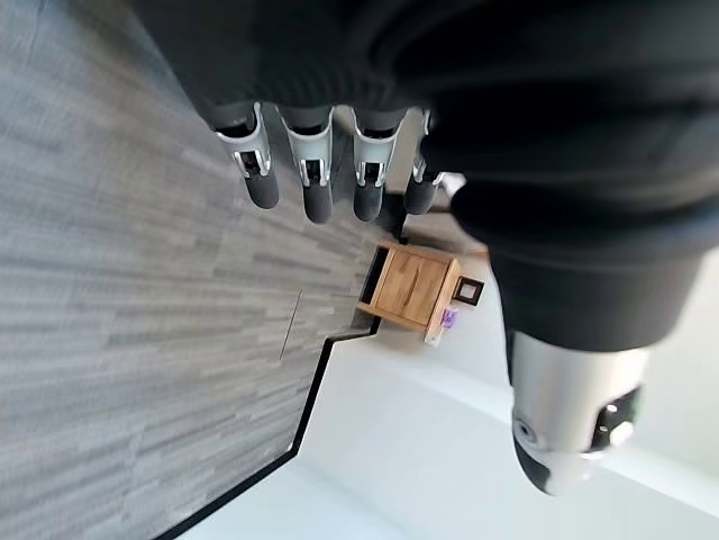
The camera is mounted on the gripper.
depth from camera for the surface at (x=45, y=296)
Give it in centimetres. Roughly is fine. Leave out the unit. 60
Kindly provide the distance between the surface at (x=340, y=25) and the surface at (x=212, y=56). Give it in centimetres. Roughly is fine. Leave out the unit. 3
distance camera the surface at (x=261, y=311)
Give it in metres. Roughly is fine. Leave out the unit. 1.12
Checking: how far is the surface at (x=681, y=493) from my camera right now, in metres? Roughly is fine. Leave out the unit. 1.16
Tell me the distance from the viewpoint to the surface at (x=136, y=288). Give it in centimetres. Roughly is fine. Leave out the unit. 74
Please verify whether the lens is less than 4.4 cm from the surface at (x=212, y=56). nope
